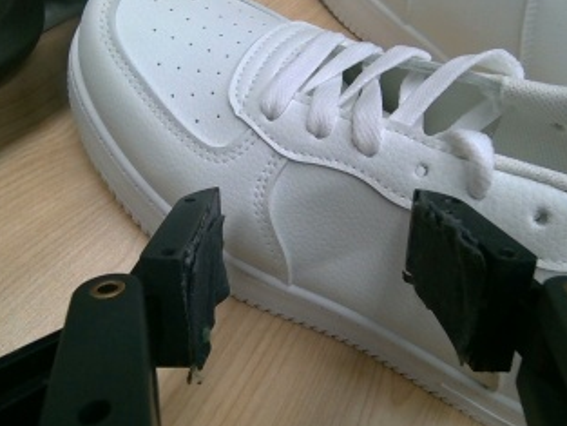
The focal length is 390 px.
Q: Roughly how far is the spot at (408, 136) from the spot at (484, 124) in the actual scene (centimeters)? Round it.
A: 4 centimeters.
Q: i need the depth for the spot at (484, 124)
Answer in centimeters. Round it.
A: 13 centimeters.
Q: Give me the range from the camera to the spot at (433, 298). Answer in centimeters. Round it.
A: 9 centimeters.
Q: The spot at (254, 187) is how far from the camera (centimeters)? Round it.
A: 13 centimeters.
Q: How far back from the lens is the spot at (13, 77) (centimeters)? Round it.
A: 17 centimeters.
